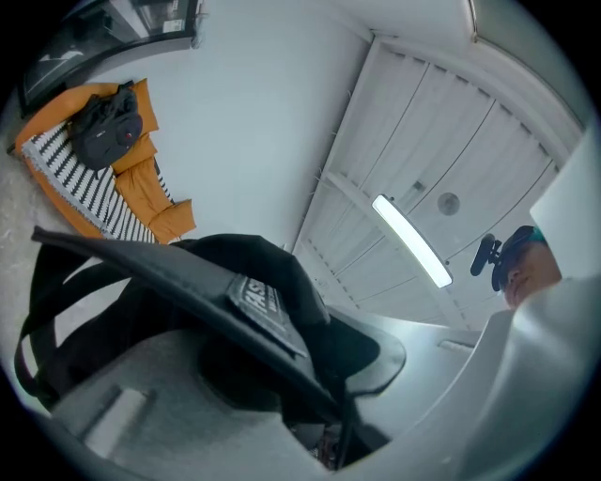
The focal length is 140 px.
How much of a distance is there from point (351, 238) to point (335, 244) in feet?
1.587

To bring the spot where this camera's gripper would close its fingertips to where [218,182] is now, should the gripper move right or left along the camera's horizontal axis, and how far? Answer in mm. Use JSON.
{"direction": "left", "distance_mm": 1109}

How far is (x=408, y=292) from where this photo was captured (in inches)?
76.03

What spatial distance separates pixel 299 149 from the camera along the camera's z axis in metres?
1.939

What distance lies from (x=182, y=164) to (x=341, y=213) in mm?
2556

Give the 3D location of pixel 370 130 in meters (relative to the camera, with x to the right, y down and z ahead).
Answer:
(0.972, -1.511, 1.527)

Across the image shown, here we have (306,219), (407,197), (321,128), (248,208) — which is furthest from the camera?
(306,219)

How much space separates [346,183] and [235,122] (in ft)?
5.949

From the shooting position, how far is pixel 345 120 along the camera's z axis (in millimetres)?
1729

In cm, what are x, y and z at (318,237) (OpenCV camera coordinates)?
(47.0, -7.3, 340.5)

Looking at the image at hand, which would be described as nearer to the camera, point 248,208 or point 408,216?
point 408,216

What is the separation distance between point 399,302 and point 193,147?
3.764m

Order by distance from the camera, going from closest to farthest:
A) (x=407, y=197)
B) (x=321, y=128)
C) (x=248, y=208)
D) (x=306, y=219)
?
(x=407, y=197) < (x=321, y=128) < (x=248, y=208) < (x=306, y=219)

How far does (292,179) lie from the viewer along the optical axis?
2357 mm

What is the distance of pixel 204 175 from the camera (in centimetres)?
148.7

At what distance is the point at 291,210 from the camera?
2.989 m

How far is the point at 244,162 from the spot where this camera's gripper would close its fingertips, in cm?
204.8

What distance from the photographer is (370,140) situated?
5.250 feet

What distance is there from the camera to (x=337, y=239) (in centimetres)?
293.4

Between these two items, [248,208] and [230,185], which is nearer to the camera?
[230,185]

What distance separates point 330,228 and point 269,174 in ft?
5.490

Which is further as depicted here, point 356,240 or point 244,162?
point 356,240

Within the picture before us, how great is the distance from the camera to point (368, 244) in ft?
7.686

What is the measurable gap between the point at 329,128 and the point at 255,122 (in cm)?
116.5

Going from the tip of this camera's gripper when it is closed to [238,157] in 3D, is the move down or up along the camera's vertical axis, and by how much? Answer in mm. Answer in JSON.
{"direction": "up", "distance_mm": 1111}

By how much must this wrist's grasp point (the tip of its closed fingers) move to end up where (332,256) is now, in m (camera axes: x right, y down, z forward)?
(0.778, 0.341, 3.148)

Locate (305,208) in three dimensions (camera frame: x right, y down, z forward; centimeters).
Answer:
(14.0, -72.5, 313.2)
